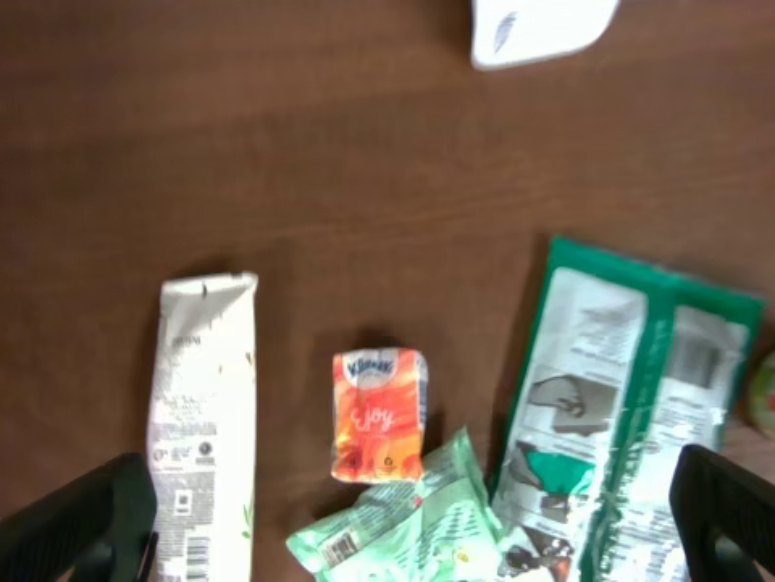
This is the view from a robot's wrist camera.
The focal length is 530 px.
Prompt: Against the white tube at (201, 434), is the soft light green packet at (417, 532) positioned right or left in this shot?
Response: right

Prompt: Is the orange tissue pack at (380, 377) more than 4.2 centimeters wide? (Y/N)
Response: Y

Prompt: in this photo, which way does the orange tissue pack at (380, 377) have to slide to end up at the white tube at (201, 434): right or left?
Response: left

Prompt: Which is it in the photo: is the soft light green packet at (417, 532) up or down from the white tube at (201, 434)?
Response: down

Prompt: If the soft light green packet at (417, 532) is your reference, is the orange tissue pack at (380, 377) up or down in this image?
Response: up

